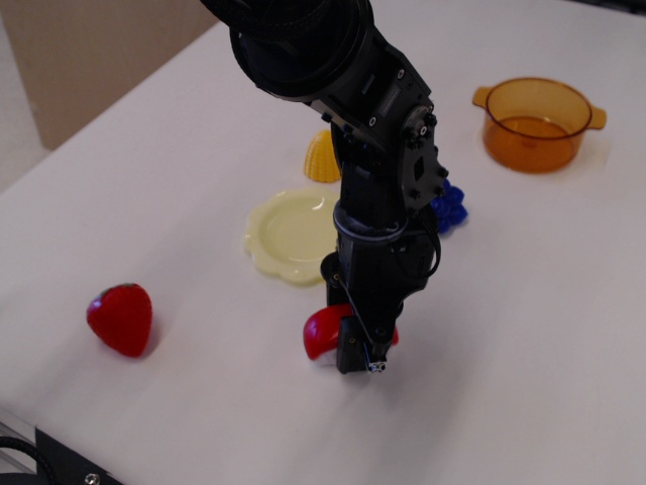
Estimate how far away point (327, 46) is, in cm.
20.4
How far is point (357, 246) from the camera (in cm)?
32.1
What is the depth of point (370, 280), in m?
0.34
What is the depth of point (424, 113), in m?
0.28
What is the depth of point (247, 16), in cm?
18.2
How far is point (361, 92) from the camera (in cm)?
24.2
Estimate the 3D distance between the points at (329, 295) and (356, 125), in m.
0.17
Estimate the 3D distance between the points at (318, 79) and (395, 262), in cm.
14.9
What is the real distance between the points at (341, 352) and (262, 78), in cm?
19.6
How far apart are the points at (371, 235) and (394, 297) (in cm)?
4.8
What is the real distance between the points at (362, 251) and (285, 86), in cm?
13.1
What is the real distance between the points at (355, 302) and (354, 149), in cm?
8.5
